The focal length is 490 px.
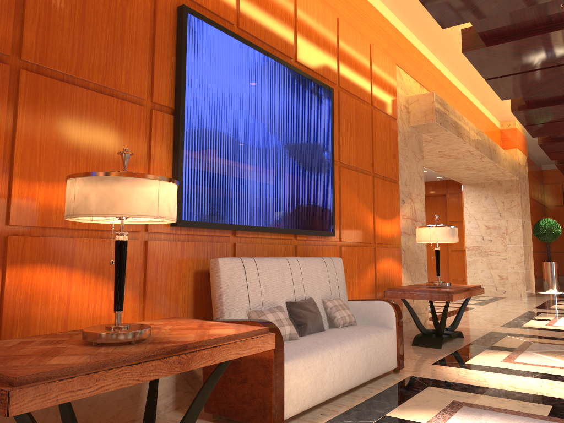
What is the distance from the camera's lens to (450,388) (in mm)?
3548

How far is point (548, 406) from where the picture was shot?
311 centimetres

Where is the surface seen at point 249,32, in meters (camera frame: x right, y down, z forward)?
(-0.26, -1.25, 3.84)

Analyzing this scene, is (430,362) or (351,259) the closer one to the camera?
(430,362)

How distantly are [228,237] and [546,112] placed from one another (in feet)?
22.0

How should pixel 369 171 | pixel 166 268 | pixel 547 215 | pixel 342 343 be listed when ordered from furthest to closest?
pixel 547 215 > pixel 369 171 > pixel 342 343 > pixel 166 268

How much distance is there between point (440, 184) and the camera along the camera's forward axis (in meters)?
13.9

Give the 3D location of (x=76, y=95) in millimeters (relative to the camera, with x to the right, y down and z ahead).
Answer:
(-1083, -509, 2576)

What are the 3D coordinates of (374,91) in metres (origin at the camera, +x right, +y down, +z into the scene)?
(1.09, -1.19, 5.75)

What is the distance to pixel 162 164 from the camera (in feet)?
9.91

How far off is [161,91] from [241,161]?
80 centimetres

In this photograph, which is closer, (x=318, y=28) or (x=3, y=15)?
(x=3, y=15)

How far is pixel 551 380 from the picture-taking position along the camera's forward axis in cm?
376

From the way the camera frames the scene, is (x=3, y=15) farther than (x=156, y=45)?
No

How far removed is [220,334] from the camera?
2.17m

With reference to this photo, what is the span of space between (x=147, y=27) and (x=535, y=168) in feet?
52.8

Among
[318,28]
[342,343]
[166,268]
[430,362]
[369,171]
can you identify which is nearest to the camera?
[166,268]

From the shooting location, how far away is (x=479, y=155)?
873 cm

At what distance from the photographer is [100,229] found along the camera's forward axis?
8.73ft

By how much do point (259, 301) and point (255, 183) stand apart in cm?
92

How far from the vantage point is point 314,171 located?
440 centimetres

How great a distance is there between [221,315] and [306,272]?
97cm

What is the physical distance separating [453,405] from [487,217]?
959 centimetres
